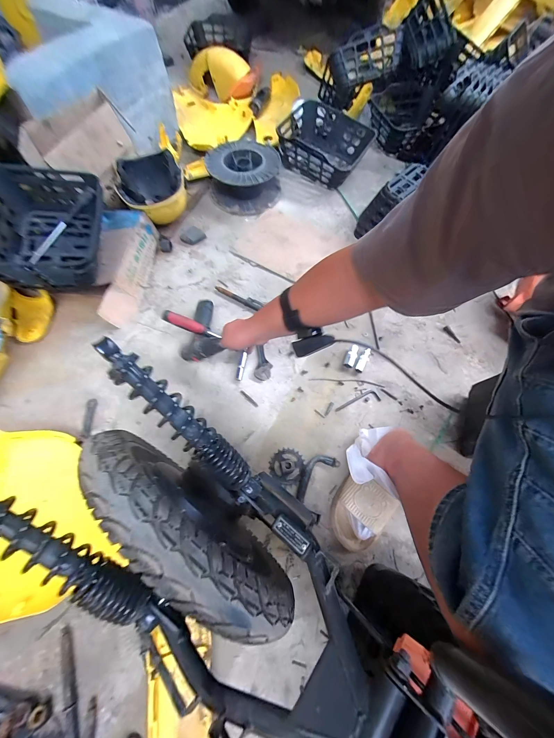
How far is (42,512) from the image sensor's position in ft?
1.956

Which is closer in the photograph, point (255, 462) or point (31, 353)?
point (255, 462)

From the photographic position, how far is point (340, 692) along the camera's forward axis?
0.905ft

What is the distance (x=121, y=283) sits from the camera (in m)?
0.772

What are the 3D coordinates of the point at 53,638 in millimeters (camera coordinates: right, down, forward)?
(-437, 527, 534)

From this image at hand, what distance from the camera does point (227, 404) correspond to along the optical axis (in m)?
0.724

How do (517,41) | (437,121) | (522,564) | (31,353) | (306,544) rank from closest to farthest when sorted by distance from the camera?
(522,564), (306,544), (31,353), (437,121), (517,41)

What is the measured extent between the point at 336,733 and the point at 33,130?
135.7 centimetres

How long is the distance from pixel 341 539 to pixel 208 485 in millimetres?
349

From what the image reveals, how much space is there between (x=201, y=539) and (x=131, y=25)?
1.402 metres

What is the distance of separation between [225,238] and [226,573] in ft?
3.097

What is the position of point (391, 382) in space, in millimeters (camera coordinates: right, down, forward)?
(316, 37, 759)

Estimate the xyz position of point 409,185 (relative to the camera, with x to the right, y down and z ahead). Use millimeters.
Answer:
(405, -565, 840)

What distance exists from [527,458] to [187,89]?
188.7 centimetres

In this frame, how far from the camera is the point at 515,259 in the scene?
0.577 feet

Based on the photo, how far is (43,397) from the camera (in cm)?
70.4

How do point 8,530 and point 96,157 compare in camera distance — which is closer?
point 8,530

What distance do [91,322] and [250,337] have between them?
57.8 cm

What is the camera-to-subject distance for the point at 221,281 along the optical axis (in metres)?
0.878

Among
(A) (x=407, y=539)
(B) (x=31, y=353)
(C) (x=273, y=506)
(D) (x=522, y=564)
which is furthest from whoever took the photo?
(B) (x=31, y=353)

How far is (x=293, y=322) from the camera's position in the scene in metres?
0.450

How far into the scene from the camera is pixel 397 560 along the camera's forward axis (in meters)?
0.600

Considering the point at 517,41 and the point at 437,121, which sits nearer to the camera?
the point at 437,121
